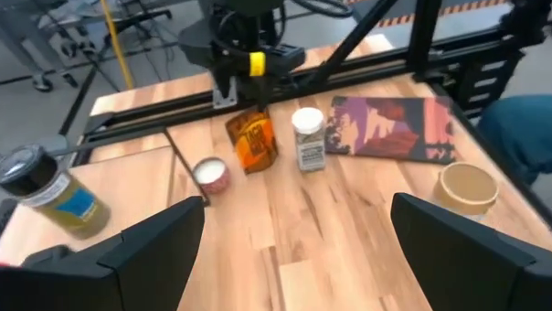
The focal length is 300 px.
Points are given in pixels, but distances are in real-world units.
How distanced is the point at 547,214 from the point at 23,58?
2998mm

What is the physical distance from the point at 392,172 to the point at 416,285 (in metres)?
0.181

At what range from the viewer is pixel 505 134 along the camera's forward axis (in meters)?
0.596

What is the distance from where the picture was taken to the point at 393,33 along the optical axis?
6.977ft

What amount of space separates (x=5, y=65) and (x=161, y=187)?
3.471 metres

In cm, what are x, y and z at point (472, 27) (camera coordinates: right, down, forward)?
(135.7, -88.3, 202.9)

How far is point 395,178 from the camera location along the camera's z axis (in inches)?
18.93

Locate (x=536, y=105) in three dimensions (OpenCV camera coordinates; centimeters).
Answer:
(53.6, -10.2, 60.2)

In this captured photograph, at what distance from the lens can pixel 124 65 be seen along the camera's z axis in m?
1.023

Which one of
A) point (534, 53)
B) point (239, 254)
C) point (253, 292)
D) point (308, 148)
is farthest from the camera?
point (534, 53)

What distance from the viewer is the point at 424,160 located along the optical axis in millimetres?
489

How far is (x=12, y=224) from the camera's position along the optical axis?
1.137ft

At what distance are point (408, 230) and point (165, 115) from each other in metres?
0.653

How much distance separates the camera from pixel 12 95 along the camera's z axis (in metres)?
2.400

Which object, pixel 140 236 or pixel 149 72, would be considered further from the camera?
pixel 149 72

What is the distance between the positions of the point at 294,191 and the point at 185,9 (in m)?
2.979

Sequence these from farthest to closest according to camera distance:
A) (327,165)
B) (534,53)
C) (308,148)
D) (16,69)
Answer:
(16,69) > (534,53) > (327,165) > (308,148)

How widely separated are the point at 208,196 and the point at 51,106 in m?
2.342

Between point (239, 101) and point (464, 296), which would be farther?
point (239, 101)

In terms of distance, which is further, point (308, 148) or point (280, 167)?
point (280, 167)

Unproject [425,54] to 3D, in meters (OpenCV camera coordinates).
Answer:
(0.316, -0.214, 0.623)

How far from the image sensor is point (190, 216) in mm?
91

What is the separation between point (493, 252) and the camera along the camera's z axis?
0.064m
